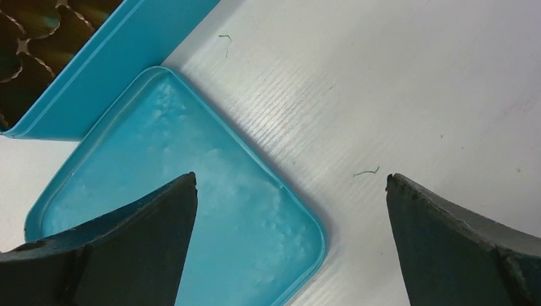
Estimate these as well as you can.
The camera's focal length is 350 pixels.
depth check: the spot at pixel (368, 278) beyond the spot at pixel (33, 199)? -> no
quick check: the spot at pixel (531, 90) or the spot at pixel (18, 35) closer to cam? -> the spot at pixel (531, 90)
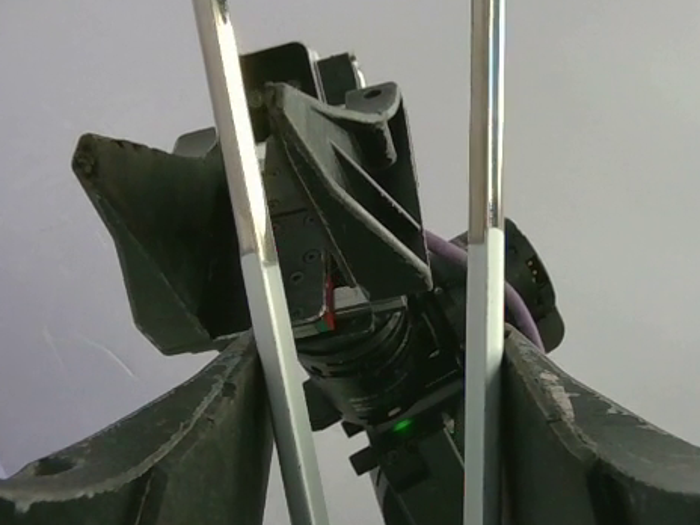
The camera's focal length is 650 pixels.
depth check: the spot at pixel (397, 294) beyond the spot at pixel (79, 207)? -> no
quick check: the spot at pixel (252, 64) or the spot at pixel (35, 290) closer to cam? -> the spot at pixel (252, 64)
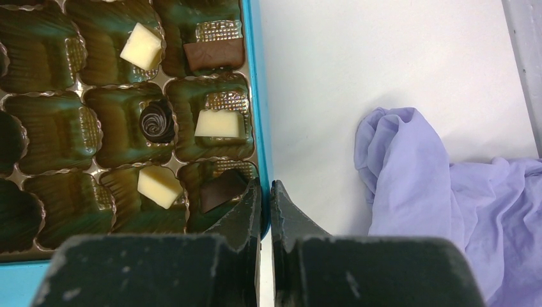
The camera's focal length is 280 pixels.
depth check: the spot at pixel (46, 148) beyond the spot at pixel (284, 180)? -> no
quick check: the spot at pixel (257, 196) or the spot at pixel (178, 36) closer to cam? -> the spot at pixel (257, 196)
